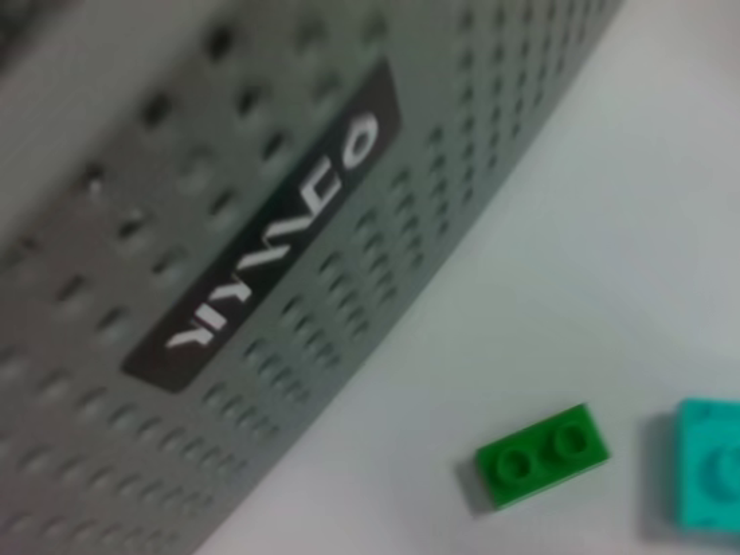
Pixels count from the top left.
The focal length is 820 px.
### How wide must the gripper open to fit around the green block @ x=540, y=456? Give it in centimeters. Number only.
1.5

### Guess how far the green block @ x=540, y=456 is from the lens. Give it in centimeters. Number only.
20.8

### Guess the length of the green block @ x=540, y=456. Give it in centimeters. Number only.
3.2

